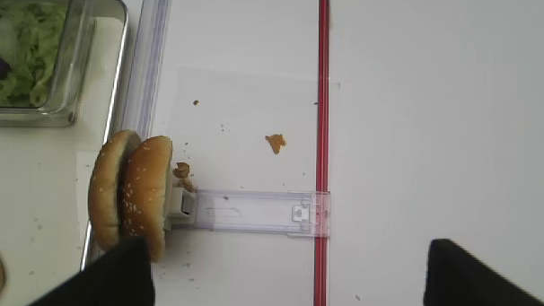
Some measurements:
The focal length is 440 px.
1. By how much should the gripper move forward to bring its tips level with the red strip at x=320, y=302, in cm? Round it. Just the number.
18
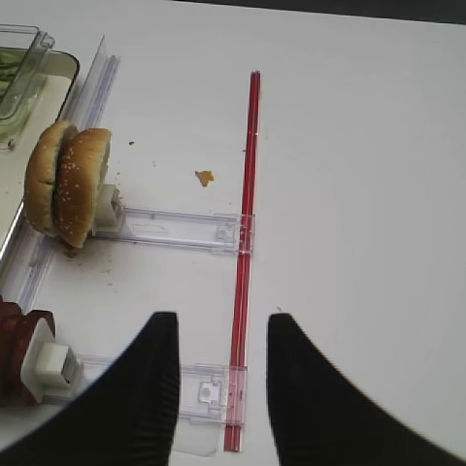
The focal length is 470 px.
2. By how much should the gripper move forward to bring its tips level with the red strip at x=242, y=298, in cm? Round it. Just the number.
23
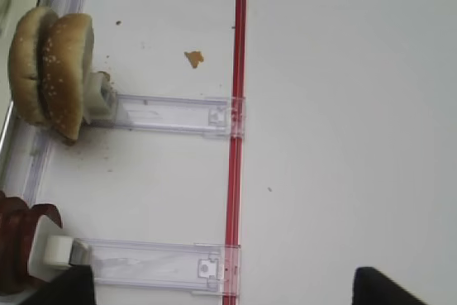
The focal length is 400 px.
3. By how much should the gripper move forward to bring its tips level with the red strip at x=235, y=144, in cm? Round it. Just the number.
24
